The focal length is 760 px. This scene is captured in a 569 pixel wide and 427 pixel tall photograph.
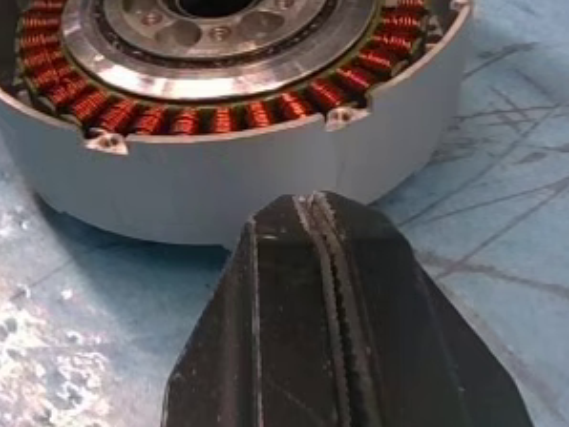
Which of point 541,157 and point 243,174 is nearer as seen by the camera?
point 243,174

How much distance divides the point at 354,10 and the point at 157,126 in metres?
0.043

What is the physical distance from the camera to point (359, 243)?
0.083 m

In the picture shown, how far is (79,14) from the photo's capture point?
0.141 metres

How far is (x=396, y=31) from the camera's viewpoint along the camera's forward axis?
133mm

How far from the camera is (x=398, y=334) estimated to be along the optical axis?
0.235 feet

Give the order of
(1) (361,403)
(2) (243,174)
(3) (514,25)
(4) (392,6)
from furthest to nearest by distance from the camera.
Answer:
1. (3) (514,25)
2. (4) (392,6)
3. (2) (243,174)
4. (1) (361,403)

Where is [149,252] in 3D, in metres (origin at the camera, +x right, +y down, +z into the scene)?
(-0.025, 0.007, 0.139)

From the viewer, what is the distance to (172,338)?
128mm

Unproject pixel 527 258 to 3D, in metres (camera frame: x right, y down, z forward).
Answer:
(0.041, 0.007, 0.133)

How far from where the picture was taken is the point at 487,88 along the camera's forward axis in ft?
0.528

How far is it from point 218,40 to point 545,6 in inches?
3.51

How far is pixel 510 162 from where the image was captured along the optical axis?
0.484 ft

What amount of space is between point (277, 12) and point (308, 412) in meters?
0.089

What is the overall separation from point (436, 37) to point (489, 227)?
0.035 m

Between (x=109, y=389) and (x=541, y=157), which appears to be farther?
(x=541, y=157)

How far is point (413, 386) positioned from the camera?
6.7 cm

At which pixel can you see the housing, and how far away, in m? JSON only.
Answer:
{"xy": [220, 60], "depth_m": 0.129}
